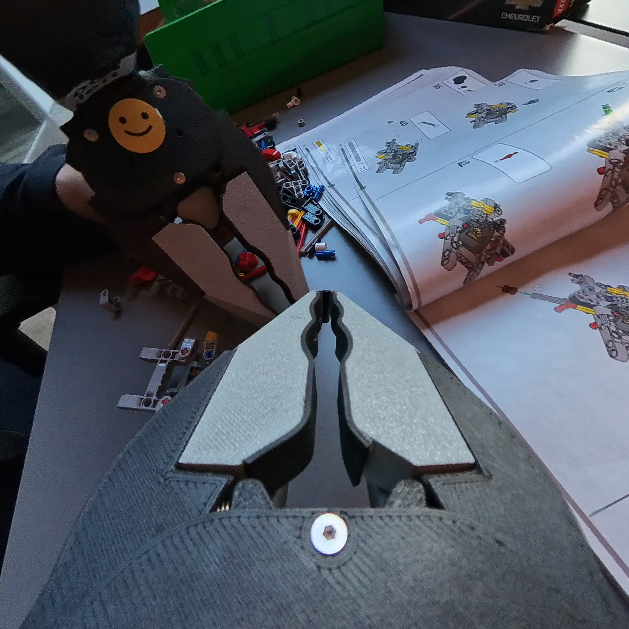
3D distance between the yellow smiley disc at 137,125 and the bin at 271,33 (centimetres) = 31.2
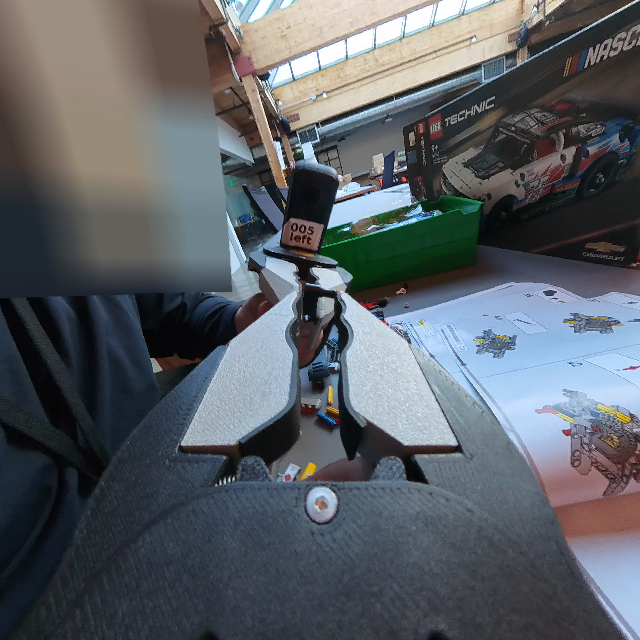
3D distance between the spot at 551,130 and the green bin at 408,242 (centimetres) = 22.4
